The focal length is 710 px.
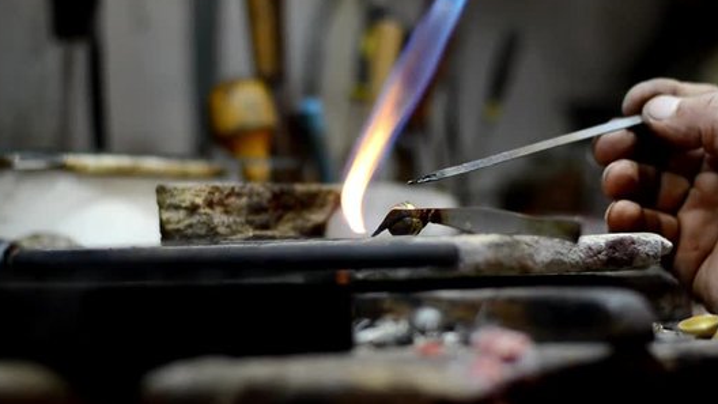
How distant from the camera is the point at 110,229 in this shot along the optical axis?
2131 millimetres

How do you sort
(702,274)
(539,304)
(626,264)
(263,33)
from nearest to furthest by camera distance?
(539,304), (626,264), (702,274), (263,33)

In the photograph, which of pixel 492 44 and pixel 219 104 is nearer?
pixel 219 104

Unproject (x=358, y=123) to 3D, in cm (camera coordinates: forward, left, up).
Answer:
(386, 0, 43)

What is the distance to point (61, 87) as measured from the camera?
282cm

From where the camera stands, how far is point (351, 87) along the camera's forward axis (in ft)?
12.6

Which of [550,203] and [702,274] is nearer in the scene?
[702,274]

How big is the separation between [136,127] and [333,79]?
120 cm

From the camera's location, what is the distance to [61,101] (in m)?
2.82

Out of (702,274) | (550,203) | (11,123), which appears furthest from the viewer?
(550,203)

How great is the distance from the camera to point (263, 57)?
11.0 feet

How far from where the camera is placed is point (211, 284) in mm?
762

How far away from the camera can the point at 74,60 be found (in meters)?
2.87

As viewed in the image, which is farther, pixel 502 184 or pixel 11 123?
pixel 502 184

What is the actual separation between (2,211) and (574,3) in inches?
155

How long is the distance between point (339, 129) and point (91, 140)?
1375 millimetres

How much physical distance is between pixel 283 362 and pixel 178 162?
1669mm

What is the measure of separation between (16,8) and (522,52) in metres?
3.08

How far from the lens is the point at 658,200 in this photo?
5.47 ft

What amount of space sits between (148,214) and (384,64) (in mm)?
1696

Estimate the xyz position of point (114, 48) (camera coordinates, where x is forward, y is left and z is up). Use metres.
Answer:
(2.99, 1.02, 0.64)

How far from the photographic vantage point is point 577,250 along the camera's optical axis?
98cm

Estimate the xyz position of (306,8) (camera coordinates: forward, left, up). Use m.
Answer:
(3.86, 0.28, 1.04)
